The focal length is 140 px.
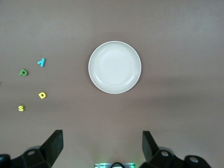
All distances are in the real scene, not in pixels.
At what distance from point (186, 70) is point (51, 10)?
556 millimetres

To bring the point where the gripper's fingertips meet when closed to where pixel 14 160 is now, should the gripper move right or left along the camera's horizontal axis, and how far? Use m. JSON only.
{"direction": "left", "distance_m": 0.066}

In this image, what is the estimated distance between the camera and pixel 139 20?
19.27 inches

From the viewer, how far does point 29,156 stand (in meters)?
0.101

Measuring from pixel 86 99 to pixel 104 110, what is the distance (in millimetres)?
92

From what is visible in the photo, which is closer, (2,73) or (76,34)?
(76,34)

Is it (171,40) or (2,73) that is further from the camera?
(2,73)

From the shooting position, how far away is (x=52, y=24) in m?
0.494

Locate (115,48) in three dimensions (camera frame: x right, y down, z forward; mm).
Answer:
(9, -134, 509)

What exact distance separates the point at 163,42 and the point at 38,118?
60.9cm

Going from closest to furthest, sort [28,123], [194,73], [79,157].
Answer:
[194,73]
[28,123]
[79,157]

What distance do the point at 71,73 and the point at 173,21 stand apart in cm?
43.2

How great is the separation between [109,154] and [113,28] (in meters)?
0.557

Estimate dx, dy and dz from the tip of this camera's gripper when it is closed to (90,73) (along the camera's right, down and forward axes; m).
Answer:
(-0.076, -0.102, 0.352)

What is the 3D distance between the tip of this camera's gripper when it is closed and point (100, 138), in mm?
491

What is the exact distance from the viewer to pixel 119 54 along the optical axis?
0.516m

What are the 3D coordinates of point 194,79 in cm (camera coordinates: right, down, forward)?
(33.0, -2.1, 54.2)

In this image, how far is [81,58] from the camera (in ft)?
1.723

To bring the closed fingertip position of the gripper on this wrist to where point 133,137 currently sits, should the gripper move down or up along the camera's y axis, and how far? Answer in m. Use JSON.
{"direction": "down", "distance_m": 0.181}

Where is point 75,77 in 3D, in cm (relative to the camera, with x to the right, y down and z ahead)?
(-15.0, -3.0, 54.3)

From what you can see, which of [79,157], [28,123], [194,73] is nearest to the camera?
[194,73]

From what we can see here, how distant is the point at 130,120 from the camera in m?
0.591

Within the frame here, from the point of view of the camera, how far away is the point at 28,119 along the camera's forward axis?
592 millimetres

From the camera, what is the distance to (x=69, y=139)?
2.027 feet

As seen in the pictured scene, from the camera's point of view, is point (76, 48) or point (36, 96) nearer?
point (76, 48)

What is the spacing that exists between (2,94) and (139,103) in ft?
1.901

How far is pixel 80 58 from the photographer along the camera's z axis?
1.723ft
